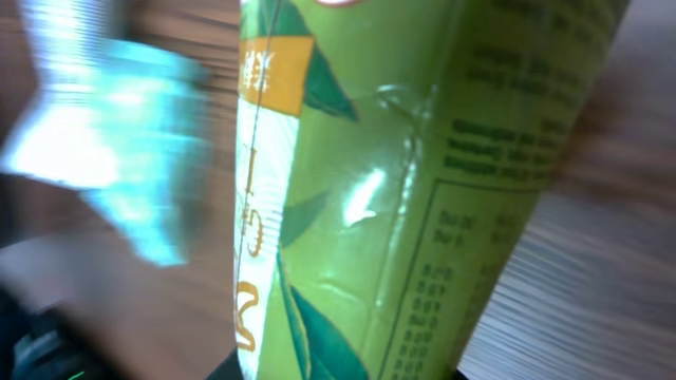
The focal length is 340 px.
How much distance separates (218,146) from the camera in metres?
0.21

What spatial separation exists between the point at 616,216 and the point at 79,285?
0.57m

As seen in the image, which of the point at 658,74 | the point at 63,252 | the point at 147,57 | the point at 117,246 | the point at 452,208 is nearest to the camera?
the point at 452,208

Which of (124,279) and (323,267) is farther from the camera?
(124,279)

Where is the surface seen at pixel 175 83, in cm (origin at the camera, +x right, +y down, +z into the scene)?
(-8.9, -5.8, 19.0)

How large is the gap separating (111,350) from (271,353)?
18.42 inches

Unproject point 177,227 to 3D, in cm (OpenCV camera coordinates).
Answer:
(-9.9, 2.5, 21.6)

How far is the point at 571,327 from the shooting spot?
12.4cm

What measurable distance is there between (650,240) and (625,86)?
0.157ft

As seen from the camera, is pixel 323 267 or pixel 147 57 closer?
pixel 323 267

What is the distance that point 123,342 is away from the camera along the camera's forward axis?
40.8 centimetres

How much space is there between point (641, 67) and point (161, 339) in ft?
1.33

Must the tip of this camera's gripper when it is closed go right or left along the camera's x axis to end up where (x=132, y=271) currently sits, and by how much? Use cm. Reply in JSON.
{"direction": "left", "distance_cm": 20.4}

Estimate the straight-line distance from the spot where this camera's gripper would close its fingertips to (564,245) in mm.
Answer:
85

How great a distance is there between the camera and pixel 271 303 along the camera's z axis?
6.1 centimetres

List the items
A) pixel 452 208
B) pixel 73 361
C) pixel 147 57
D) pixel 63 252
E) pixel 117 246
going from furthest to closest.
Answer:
pixel 63 252 → pixel 73 361 → pixel 117 246 → pixel 147 57 → pixel 452 208

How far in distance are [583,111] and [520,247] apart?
5.1cm

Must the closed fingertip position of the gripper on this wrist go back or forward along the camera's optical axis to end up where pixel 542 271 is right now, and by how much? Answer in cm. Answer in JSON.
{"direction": "forward", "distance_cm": 3.0}

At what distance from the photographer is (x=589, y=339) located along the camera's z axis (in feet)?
0.40

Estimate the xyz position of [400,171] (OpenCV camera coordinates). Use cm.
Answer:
(1.0, -0.2, 5.0)

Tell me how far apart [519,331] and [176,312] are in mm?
283

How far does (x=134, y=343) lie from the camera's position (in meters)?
0.39

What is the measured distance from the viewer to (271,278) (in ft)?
0.20

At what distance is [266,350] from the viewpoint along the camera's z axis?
6.2 cm

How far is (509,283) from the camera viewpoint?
0.13m

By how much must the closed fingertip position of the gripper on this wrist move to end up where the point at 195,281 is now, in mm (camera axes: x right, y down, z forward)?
(-111, 40, 179)

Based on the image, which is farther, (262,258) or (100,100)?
(100,100)
